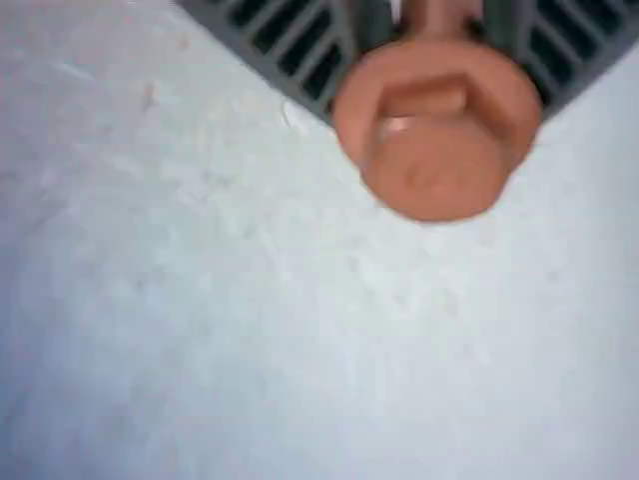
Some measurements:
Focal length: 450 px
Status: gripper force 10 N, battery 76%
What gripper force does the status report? 10 N
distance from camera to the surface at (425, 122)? roughly 7.4 cm
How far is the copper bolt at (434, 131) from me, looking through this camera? roughly 7.4 cm
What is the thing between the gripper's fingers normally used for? It's normally used to fasten parts together.
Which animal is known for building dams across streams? The beaver
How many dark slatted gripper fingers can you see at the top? Two
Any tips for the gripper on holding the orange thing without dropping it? Keep a firm, steady grip on its shaft.
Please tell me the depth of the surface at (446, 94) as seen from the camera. roughly 7.4 cm
